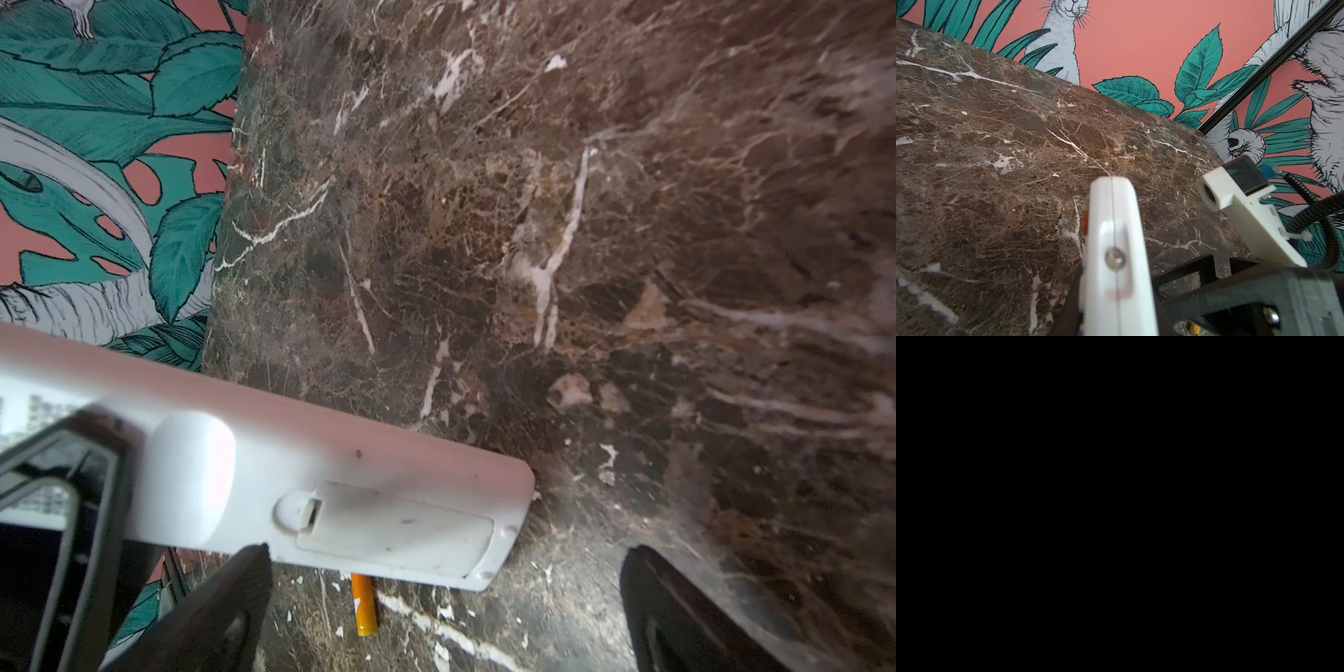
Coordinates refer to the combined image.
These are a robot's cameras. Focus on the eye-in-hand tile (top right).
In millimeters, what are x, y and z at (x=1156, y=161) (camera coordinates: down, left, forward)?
(-14, -82, 433)

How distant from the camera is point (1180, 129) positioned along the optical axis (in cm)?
65.5

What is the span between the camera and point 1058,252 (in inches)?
7.88

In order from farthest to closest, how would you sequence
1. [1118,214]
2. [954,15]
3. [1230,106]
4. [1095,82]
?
[1230,106] → [1095,82] → [954,15] → [1118,214]

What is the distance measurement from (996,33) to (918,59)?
15.4 centimetres

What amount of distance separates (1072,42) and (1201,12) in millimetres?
330

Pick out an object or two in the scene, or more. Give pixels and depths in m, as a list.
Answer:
- remote (1117, 255): 0.066 m

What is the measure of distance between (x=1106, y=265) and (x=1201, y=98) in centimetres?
75.7

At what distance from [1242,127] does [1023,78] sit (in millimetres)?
759

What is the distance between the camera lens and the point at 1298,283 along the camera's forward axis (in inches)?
4.00

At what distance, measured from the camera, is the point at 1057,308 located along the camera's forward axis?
72 millimetres

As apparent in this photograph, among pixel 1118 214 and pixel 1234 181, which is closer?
pixel 1118 214

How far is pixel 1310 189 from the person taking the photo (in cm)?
58.8

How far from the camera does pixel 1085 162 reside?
30.3cm

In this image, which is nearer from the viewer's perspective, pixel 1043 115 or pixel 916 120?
pixel 916 120

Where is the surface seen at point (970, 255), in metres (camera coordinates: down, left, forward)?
(0.070, 0.129, 0.157)

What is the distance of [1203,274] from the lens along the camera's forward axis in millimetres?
203

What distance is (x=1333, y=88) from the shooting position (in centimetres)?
56.6
